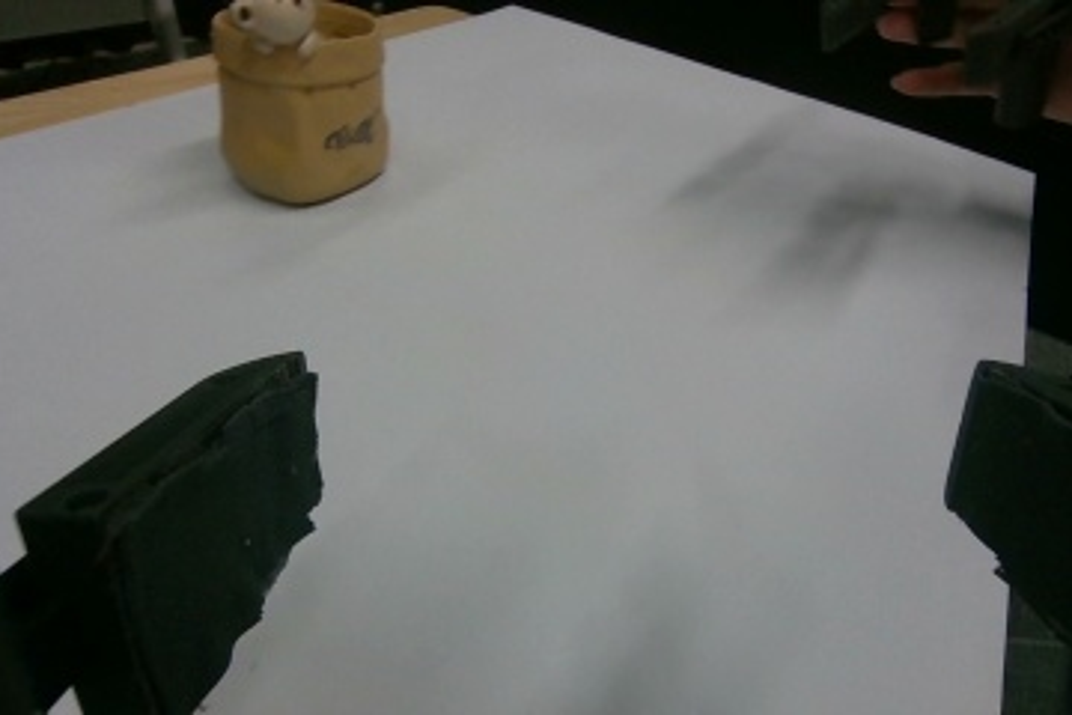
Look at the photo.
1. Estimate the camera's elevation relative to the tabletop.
0.181 m
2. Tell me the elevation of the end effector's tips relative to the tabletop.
0.102 m
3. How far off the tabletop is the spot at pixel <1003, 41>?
0.126 m
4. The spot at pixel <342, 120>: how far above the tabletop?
0.041 m
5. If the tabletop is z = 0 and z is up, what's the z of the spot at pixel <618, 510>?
0.000 m
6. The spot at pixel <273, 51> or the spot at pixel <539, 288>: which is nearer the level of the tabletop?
the spot at pixel <539, 288>
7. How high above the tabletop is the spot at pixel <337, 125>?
0.040 m
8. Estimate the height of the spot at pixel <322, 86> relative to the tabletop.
0.059 m
